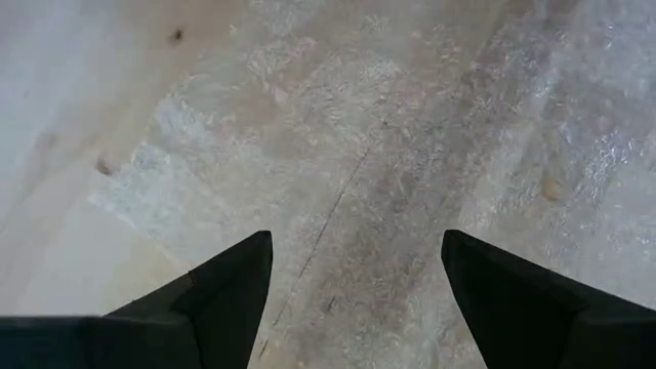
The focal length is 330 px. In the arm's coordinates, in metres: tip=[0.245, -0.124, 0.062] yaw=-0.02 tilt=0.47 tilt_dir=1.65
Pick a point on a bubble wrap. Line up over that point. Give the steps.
Bubble wrap: at (410, 123)
Spot straight below the gripper: (356, 237)
Gap right in the picture ≈ 0.032 m
Gap up in the picture ≈ 0.066 m
Picture right, in the arm's axes = (cos(yaw), sin(yaw)) = (cos(-0.02), sin(-0.02)) = (1.000, -0.020)
Picture up, in the arm's axes = (-sin(yaw), cos(yaw)) = (0.020, 1.000)
Move = gap right * picture right + gap up * picture up = 0.032 * (1.000, -0.020) + 0.066 * (0.020, 1.000) = (0.033, 0.065) m
Target = tip + move = (0.245, -0.124) + (0.033, 0.065) = (0.278, -0.059) m
Distance to move = sqrt(0.033^2 + 0.065^2) = 0.073 m
Lined up before moving (within 0.02 m)? 0.073 >= 0.02, so no
